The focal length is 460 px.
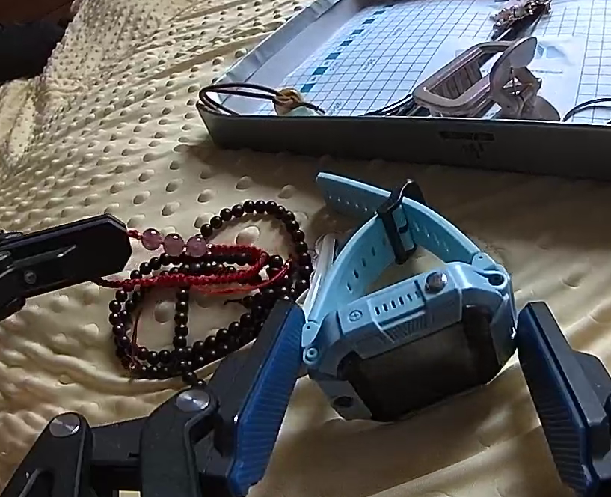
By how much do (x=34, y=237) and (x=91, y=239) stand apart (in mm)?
22

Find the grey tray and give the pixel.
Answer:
(523, 160)

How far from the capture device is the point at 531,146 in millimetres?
153

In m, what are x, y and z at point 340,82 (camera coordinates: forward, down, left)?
(0.289, -0.108, -0.021)

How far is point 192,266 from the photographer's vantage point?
7.68 inches

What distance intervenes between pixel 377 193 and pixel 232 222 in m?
0.079

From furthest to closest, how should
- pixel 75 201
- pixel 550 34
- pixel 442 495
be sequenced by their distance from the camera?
pixel 75 201 > pixel 550 34 > pixel 442 495

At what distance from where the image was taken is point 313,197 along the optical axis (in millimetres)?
207

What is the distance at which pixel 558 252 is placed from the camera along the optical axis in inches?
5.49

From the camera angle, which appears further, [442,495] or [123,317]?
[123,317]

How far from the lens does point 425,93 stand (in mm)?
190

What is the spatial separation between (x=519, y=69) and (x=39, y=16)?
1.267 metres

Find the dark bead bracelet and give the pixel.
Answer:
[209, 332]

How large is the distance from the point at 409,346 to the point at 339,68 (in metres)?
0.247

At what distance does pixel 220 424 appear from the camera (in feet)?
0.262

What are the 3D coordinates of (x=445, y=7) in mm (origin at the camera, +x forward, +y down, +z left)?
(314, -189, -103)

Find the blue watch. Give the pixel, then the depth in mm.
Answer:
[419, 317], 100 mm

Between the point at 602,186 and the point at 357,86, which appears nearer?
the point at 602,186

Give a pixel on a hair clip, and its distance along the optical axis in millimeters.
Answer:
(486, 93), 173 millimeters

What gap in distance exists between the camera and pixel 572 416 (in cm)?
6.8

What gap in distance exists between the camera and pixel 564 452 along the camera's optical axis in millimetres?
70
